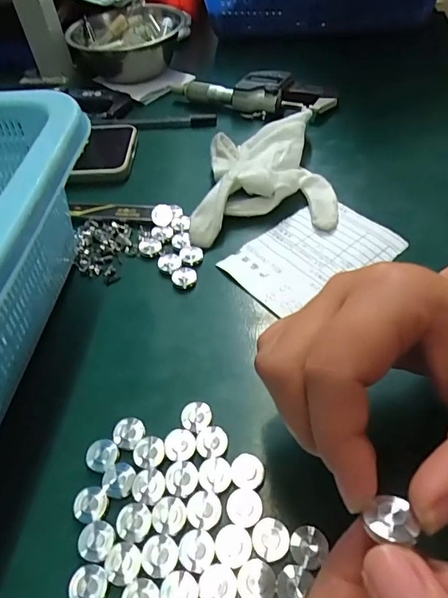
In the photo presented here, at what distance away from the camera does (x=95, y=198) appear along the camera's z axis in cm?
34.7

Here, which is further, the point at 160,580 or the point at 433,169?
the point at 433,169

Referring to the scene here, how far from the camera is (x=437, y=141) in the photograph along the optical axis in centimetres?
36.3

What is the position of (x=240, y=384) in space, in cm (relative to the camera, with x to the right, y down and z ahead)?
(0.9, 4.5, 23.0)

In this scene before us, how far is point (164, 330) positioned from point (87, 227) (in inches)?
4.49

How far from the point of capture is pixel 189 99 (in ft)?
1.419

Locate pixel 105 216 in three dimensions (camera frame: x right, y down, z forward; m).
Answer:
(-0.089, -0.062, 0.325)

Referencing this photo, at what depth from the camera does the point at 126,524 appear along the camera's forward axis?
0.619 ft

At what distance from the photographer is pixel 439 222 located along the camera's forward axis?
0.974 feet

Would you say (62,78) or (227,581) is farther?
(62,78)

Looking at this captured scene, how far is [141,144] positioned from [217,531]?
331mm

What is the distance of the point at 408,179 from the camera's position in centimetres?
33.4

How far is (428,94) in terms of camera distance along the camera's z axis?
1.335 feet

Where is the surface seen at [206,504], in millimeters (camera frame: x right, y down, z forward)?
(-8, 90, 191)

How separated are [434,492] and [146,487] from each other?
0.124 meters

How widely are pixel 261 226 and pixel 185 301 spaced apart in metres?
0.082

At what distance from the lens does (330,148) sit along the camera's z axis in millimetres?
364

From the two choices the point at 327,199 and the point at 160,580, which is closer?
the point at 160,580

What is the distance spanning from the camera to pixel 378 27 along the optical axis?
0.497 m

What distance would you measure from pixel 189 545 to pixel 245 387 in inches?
3.03

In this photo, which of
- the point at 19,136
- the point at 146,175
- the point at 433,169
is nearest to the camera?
the point at 19,136

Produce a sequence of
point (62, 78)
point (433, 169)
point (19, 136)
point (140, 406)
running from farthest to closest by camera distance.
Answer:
point (62, 78) → point (433, 169) → point (19, 136) → point (140, 406)

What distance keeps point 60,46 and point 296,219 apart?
373 millimetres
